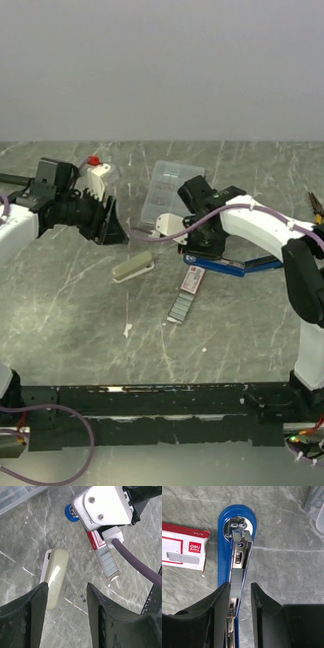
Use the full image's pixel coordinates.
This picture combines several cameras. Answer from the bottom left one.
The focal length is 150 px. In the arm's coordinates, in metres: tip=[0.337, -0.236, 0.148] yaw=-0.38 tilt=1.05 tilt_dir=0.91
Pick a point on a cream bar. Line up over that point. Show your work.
Cream bar: at (56, 575)
Spot straight below the gripper: (38, 583)
Offset right in the image ≈ 0.020 m
Offset up in the image ≈ 0.013 m
Image right, in the arm's axes = (cos(yaw), sin(yaw)) = (cos(-0.38), sin(-0.38)) = (0.929, -0.371)
Image up, in the arm's axes = (-sin(yaw), cos(yaw)) = (0.371, 0.929)
Move = offset right · image right + offset up · image up = 0.020 · (0.929, -0.371) + 0.013 · (0.371, 0.929) = (0.023, 0.005) m
New position = tip + move = (0.337, -0.236) + (0.023, 0.005) = (0.360, -0.231) m
Distance to move = √(0.023² + 0.005²) = 0.024 m
Already lined up (within 0.02 m)? 0.024 ≥ 0.02, so no
